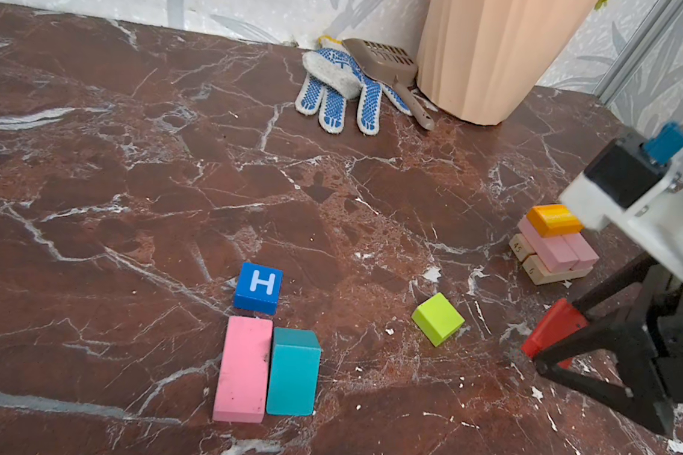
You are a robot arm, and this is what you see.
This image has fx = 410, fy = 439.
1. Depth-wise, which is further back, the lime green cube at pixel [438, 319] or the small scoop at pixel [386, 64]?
The small scoop is further.
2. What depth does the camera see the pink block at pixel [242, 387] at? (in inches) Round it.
Roughly 10 inches from the viewpoint.
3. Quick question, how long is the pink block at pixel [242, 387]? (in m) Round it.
Roughly 0.06 meters at its longest.
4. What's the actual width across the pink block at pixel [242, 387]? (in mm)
Around 28 millimeters, I'd say.
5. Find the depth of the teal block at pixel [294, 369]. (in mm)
257 millimeters.
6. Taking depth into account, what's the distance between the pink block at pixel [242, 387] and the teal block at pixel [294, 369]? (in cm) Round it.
Roughly 3 centimeters in a straight line.
